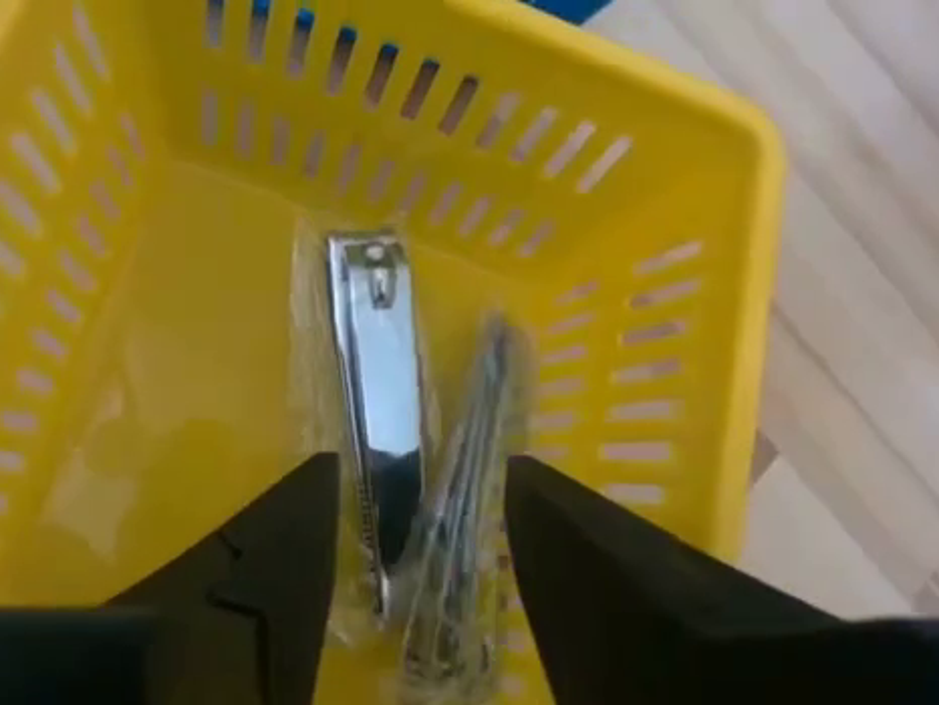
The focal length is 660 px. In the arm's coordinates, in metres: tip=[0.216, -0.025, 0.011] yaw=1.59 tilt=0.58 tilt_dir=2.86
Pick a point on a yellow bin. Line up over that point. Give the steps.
Yellow bin: pixel (17, 363)
Where the gripper would land: (413, 479)
Offset right in the image ≈ -0.068 m
Offset up in the image ≈ 0.017 m
Image right, in the arm's axes = (cos(yaw), sin(yaw)) = (cos(1.59), sin(1.59)) = (-0.019, 1.000)
Image up, in the arm's axes = (-sin(yaw), cos(yaw)) = (-1.000, -0.019)
Move = offset right * image right + offset up * image up = -0.068 * (-0.019, 1.000) + 0.017 * (-1.000, -0.019) = (-0.016, -0.068) m
Goal = tip + move = (0.216, -0.025) + (-0.016, -0.068) = (0.200, -0.093) m
Distance to move = sqrt((-0.016)^2 + (-0.068)^2) = 0.070 m
Already lined up (within 0.02 m)? 0.070 >= 0.02, so no
